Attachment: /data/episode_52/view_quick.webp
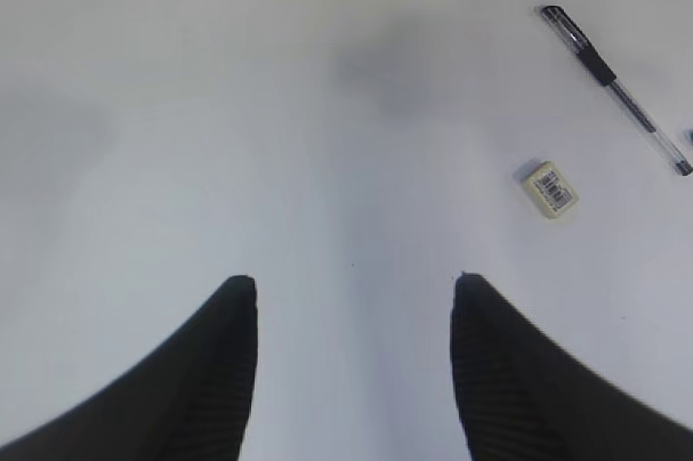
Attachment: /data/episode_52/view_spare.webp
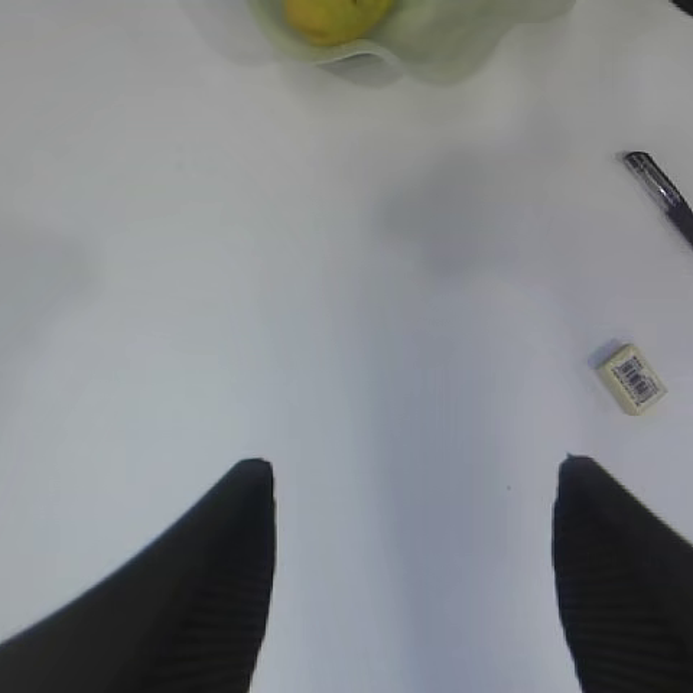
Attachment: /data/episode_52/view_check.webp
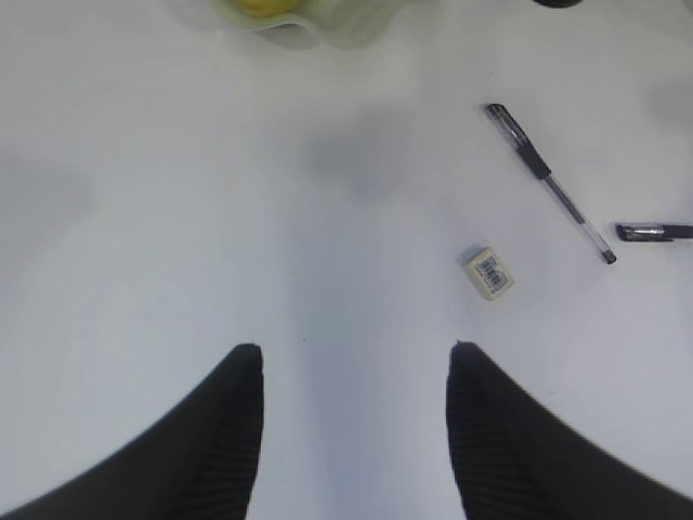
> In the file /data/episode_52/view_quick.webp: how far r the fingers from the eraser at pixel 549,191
27.5 cm
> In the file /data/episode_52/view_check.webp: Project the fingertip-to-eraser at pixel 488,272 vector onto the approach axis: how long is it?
23.9 cm
